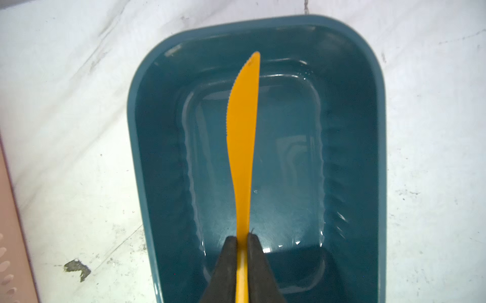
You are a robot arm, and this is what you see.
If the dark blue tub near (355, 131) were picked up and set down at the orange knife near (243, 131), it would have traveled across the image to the left.
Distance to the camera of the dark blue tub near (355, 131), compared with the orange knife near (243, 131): farther.
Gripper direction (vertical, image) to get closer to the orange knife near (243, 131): up.
